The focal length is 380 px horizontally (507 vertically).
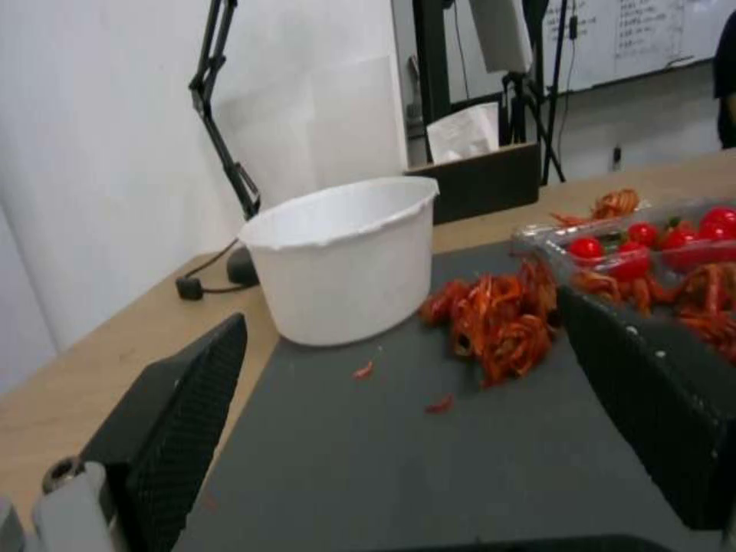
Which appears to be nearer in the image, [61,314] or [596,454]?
[596,454]

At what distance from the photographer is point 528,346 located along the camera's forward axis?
288mm

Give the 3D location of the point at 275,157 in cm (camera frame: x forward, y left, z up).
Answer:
(78.5, 19.8, 19.1)

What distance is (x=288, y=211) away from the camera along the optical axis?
1.701 ft

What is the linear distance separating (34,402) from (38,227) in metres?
0.622

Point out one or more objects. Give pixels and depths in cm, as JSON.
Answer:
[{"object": "container", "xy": [652, 238], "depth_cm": 37.4}, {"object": "scraps", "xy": [497, 321], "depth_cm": 31.1}]

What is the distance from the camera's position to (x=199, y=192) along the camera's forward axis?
82.2 centimetres

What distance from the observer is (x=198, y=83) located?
67.2cm

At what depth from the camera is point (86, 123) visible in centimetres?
80.5

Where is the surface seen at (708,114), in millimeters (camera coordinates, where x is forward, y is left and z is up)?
(2481, -2260, 819)

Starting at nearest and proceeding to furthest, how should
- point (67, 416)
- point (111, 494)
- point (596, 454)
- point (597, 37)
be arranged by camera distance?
point (111, 494) < point (596, 454) < point (67, 416) < point (597, 37)

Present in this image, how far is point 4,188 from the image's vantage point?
862 millimetres

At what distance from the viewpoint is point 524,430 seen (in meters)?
0.254

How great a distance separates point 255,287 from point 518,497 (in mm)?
488

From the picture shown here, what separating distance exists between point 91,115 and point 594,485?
1.004 meters

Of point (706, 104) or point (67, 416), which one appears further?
point (706, 104)

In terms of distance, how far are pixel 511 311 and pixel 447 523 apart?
15.9 centimetres

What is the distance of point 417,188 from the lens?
0.471 m
